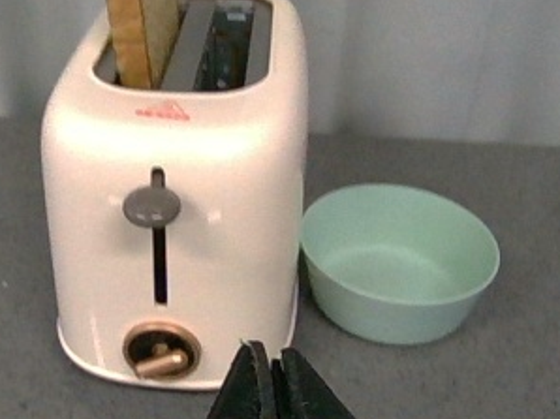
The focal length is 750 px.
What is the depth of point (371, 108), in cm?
66.2
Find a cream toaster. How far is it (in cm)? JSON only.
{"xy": [170, 181], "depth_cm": 32.0}
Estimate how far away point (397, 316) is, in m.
0.414
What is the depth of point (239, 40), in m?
0.446
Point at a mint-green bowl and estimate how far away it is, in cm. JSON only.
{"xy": [399, 260], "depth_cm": 50.6}
